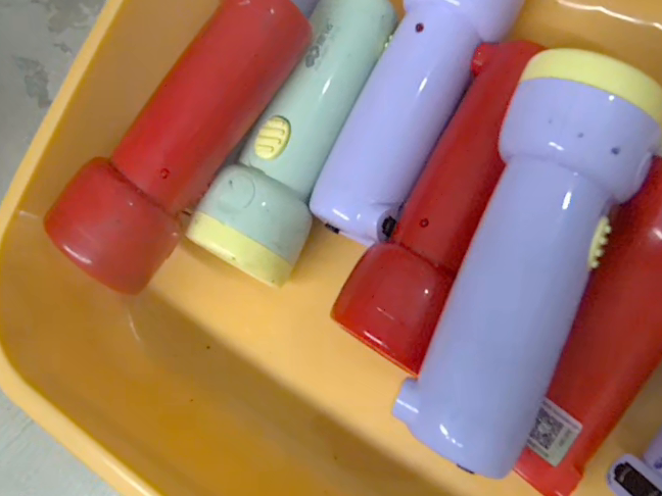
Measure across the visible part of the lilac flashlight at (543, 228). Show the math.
Real size: about 12.4 cm
Edge pixels: (454, 462), (609, 58)
Apparent size = sqrt((609 - 454)^2 + (462 - 58)^2) = 433 px
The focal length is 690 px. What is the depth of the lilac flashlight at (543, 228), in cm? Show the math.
Depth = focal length * real size / apparent size = 690 * 12.4 / 433 = 19.8 cm
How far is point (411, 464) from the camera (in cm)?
26.3
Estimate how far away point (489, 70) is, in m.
0.263
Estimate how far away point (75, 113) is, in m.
0.277
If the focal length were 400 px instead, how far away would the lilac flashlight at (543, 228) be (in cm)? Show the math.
Depth = focal length * real size / apparent size = 400 * 12.4 / 433 = 11.5 cm
